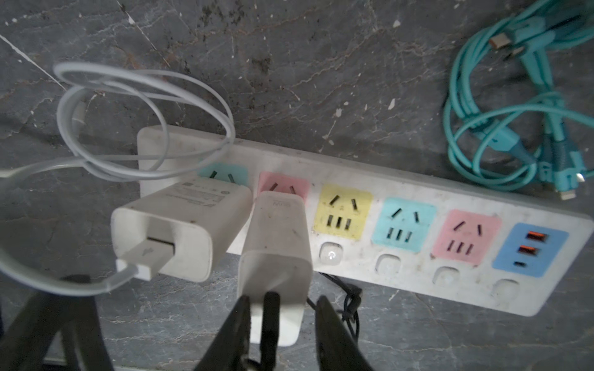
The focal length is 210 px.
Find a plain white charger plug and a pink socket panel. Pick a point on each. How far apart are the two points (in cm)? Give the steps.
Plain white charger plug: pixel (276, 231), depth ≈ 9.7 cm
Pink socket panel: pixel (282, 185), depth ≈ 13.9 cm
Difference across the image ≈ 2.1 cm
Depth difference = 13.9 − 9.7 = 4.2 cm
Total distance = √(difference across the image² + depth difference²) = √(2.1² + 4.2²) = 4.7 cm
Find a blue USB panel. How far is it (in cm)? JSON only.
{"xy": [530, 250], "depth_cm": 13.9}
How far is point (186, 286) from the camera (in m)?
0.211
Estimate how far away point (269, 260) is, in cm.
8.4
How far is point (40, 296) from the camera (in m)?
0.066
